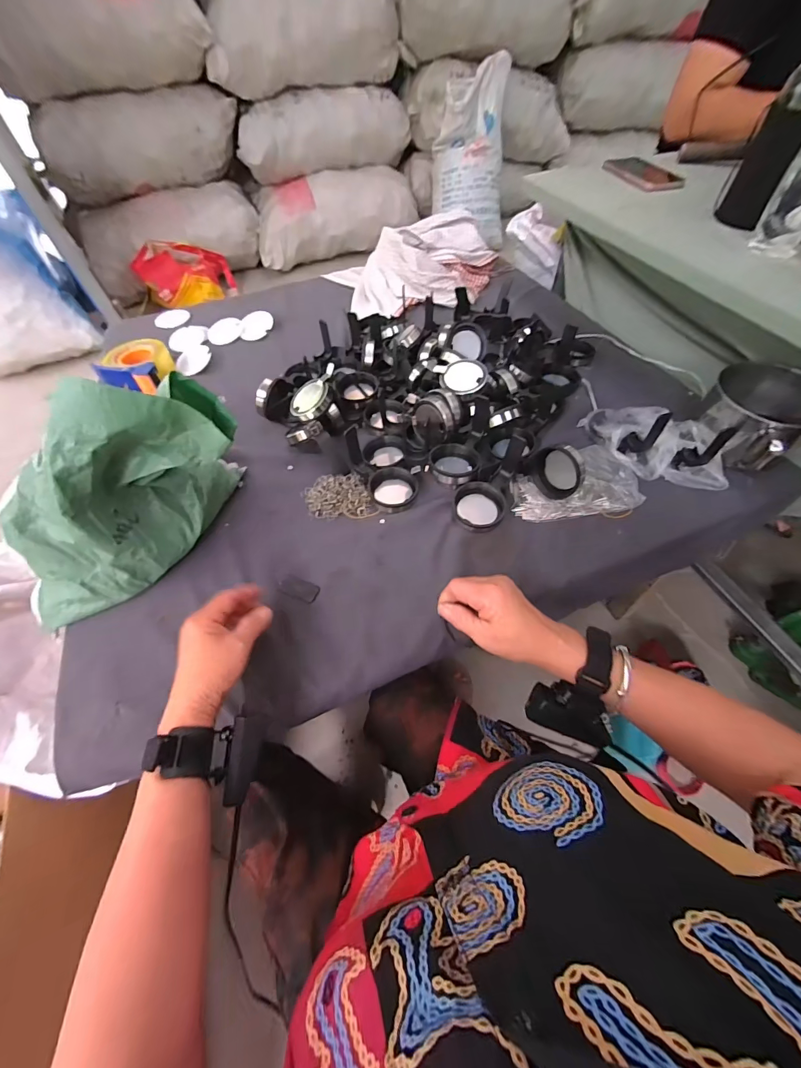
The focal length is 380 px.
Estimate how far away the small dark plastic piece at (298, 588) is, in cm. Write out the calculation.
Edges: (279, 582), (317, 596)
Real size: about 5.2 cm
Size in pixels = sqrt((317 - 279)^2 + (596 - 582)^2) = 40 px
Distance from the camera = focal length * real size / size in pixels = 380 * 5.2 / 40 = 49.4 cm
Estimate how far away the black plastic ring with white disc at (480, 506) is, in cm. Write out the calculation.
Edges: (454, 506), (506, 506)
Real size: about 7.1 cm
Size in pixels = 506 - 454 = 52 px
Distance from the camera = focal length * real size / size in pixels = 380 * 7.1 / 52 = 51.9 cm
